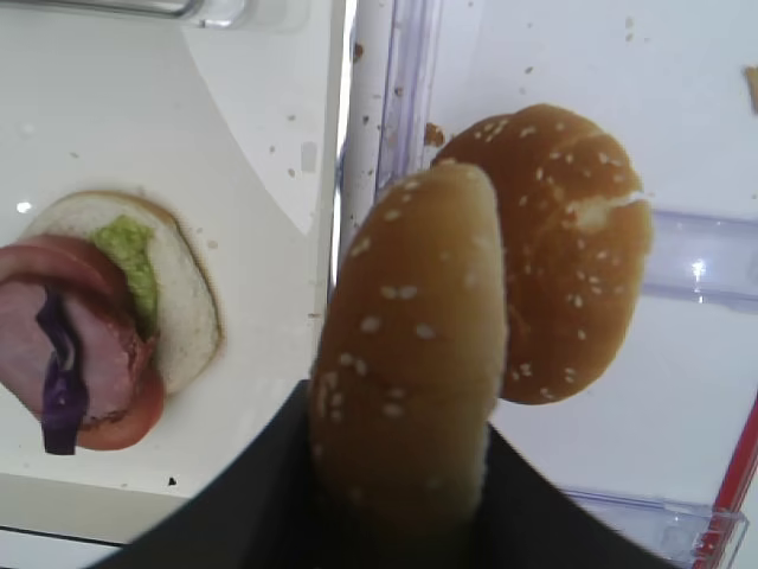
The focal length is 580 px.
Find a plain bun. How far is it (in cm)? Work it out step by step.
Position in the image: (575, 218)
Opposite edges: (521, 112), (597, 376)
Size in pixels = √((597 - 521)² + (376 - 112)²) = 275 px
Real size ≈ 7.5 cm
Distance = focal length × real size / size in pixels = 580 × 7.5 / 275 = 15.8 cm
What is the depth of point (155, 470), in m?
0.280
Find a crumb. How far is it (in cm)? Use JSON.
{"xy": [432, 133], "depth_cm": 21.5}
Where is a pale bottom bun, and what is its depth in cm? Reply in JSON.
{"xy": [187, 320], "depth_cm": 23.4}
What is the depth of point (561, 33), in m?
0.200
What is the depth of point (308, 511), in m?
0.089
